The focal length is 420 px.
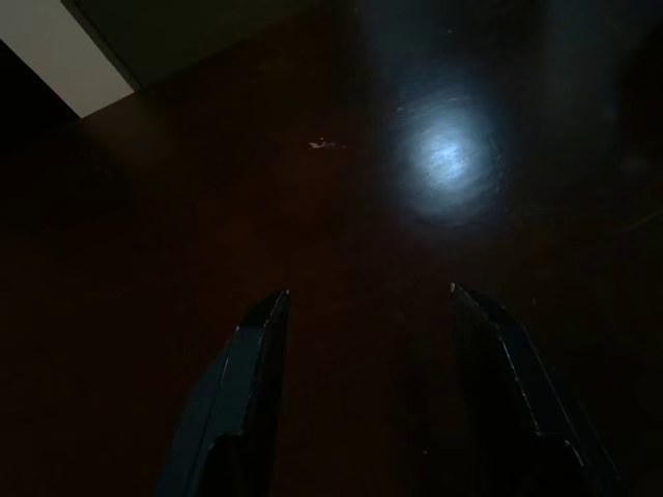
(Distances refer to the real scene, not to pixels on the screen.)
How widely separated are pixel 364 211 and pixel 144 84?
839 millimetres

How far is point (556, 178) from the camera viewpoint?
0.777 feet

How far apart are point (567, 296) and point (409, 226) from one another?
0.093 meters

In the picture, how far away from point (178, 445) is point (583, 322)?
18.0cm

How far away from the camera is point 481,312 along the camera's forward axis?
0.092m

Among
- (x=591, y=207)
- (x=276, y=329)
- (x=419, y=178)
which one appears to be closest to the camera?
(x=276, y=329)

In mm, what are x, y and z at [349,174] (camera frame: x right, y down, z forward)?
(11, -50, 301)

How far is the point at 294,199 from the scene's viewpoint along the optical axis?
12.01 inches

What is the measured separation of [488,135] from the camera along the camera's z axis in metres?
0.276

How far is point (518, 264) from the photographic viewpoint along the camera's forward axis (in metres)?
0.213

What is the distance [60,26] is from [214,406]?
99.9 centimetres

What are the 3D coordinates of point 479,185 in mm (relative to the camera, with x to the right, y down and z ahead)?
(87, -35, 253)

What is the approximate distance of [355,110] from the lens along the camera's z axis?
345 millimetres

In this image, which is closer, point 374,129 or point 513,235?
point 513,235

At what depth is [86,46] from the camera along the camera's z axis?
2.734 feet

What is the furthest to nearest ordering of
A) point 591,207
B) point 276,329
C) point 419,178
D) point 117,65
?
point 117,65
point 419,178
point 591,207
point 276,329

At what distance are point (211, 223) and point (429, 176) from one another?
0.166m

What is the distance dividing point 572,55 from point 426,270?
197 millimetres

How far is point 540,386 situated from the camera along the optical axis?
0.072m

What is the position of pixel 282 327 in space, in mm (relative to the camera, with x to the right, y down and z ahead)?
(-13, 20, 102)

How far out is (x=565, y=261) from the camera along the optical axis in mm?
206

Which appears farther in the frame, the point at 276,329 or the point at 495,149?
the point at 495,149

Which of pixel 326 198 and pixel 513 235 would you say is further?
pixel 326 198
